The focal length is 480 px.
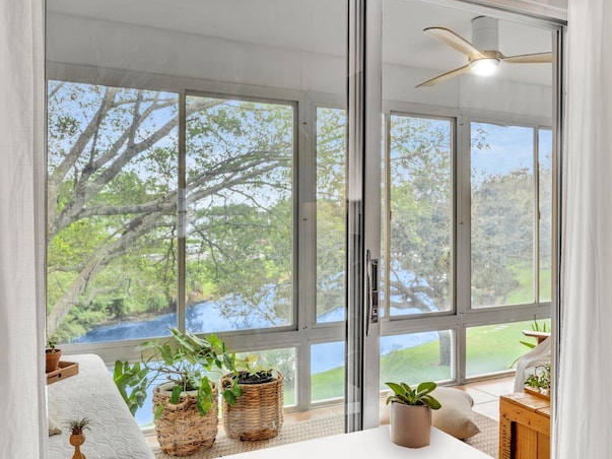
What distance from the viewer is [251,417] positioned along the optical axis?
1563 mm

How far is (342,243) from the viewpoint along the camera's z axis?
1.69 metres

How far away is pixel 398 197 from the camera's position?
1813 millimetres

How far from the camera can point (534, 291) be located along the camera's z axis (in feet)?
6.88

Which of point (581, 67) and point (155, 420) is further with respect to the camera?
point (581, 67)

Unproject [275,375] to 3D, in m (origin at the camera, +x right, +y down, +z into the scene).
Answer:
(-0.10, 0.48, 1.58)

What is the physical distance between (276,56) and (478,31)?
907 mm

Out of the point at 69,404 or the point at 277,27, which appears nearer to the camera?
the point at 69,404

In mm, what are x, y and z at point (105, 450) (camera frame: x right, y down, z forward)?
(-560, 616, 1342)

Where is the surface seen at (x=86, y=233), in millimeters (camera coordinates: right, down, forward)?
(-602, 10, 1324)

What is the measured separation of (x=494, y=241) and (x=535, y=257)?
0.76ft

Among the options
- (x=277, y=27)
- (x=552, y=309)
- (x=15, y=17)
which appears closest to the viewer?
(x=15, y=17)

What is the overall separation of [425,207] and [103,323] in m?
1.21

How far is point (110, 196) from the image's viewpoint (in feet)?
4.42

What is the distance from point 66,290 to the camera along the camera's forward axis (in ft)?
4.27

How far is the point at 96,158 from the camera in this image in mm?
1330

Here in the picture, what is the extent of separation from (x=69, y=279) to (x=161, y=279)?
0.25 metres

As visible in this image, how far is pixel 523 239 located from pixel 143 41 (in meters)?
1.67

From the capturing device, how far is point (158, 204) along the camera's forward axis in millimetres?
1414

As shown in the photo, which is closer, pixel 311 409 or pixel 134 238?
pixel 134 238

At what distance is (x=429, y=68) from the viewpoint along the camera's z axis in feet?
6.09

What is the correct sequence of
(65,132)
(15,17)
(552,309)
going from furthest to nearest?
(552,309)
(65,132)
(15,17)

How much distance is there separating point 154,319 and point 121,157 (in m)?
0.47
